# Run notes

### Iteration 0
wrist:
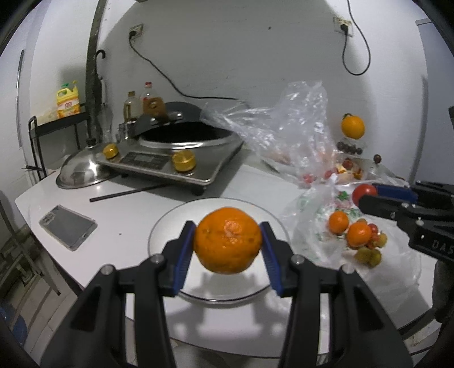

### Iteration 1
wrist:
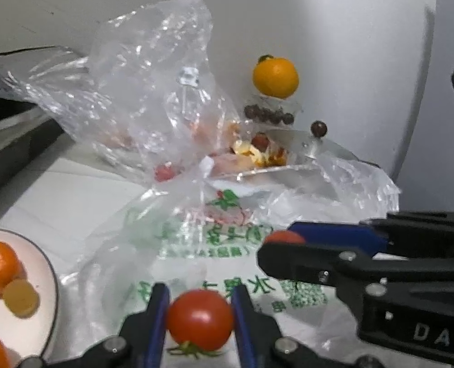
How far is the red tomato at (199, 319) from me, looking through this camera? Estimated at 9.5 cm.
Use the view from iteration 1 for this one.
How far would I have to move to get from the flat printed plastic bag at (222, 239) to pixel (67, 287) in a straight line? approx 15.9 cm
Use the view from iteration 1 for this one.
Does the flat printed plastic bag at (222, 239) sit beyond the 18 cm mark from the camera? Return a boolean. True
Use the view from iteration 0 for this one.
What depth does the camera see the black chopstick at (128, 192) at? 34.2 cm or so.
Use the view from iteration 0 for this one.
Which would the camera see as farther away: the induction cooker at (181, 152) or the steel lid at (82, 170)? The more distant is the steel lid.
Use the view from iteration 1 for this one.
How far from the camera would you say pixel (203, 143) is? 38.3 cm or so.
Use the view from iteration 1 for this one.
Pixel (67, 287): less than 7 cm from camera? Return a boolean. False
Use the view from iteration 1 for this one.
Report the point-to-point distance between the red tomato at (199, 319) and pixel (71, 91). Straight line: 41.5 cm.
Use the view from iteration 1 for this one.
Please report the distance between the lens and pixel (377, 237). 12.9 cm, roughly.
